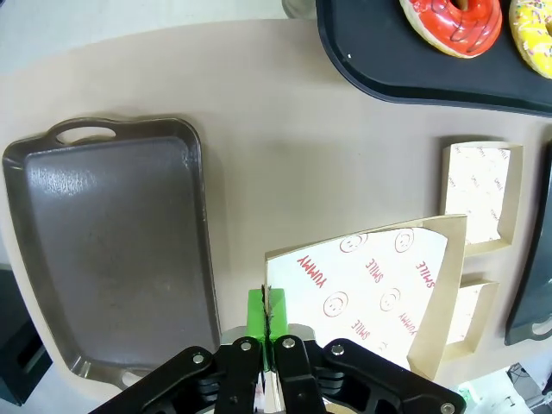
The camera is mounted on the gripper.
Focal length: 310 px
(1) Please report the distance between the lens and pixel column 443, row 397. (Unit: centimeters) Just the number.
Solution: 6.7
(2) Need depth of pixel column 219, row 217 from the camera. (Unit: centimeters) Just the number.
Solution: 35.4
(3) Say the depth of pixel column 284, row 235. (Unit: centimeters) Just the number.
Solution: 36.3
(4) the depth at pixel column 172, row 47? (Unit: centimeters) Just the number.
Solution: 29.6
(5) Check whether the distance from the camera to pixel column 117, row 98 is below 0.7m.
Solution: Yes
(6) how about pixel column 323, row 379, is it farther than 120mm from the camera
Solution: No
